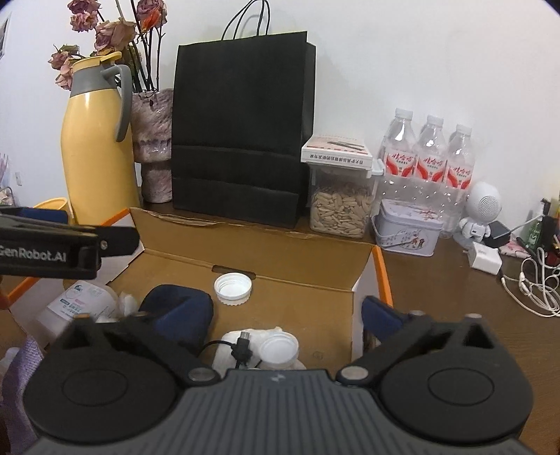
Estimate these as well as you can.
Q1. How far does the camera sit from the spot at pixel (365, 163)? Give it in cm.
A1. ~33.2 centimeters

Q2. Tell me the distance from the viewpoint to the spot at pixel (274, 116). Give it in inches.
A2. ~14.8 inches

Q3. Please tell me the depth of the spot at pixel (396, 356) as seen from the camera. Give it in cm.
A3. ~6.2 centimeters

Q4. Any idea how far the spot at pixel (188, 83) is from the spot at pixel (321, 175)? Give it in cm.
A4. ~28.9 centimeters

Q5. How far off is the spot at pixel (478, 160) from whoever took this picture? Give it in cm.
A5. ~40.1 centimeters

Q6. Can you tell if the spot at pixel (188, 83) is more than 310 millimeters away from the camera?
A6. yes

